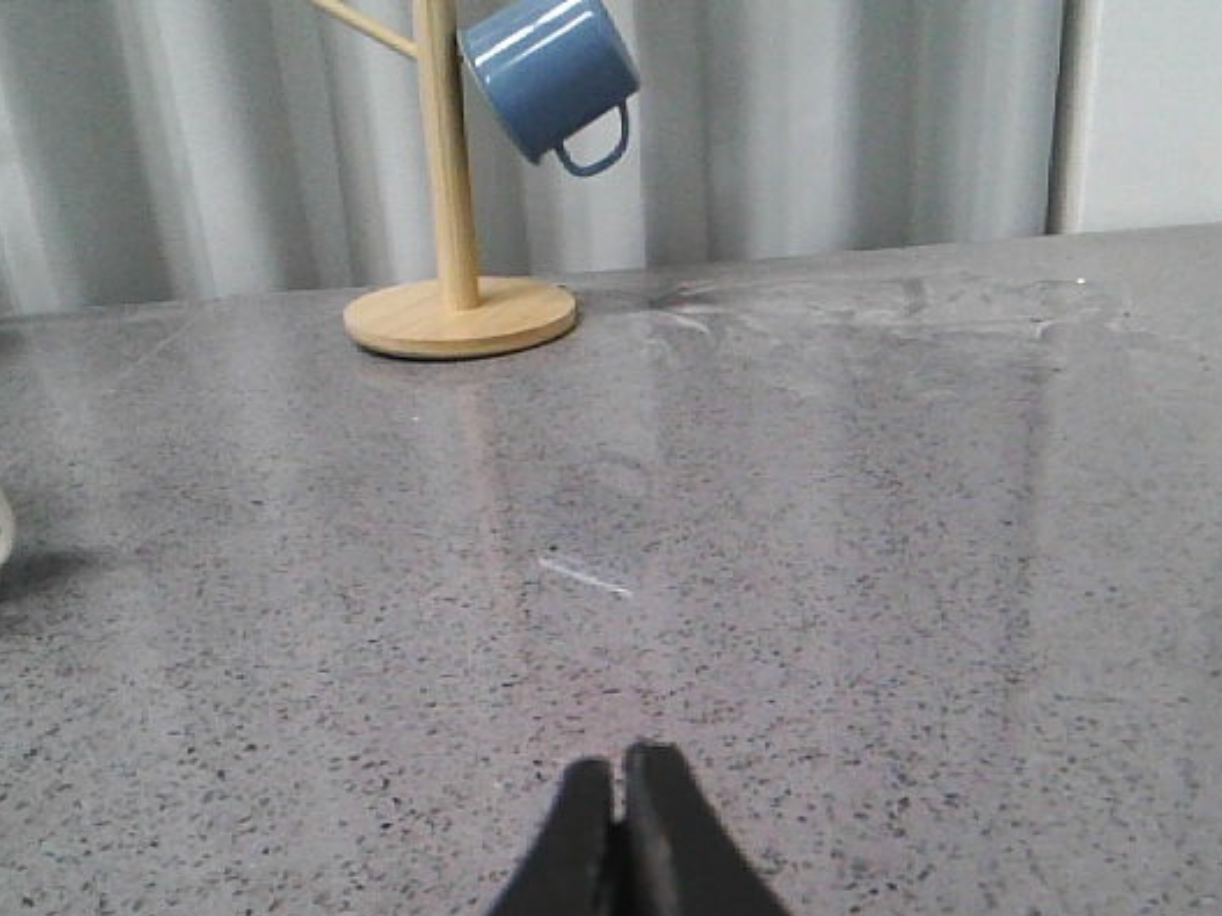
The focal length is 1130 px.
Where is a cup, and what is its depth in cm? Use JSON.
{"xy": [553, 68], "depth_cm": 53.1}
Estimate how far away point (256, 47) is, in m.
0.693
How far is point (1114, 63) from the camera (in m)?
0.693
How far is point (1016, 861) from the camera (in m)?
0.221
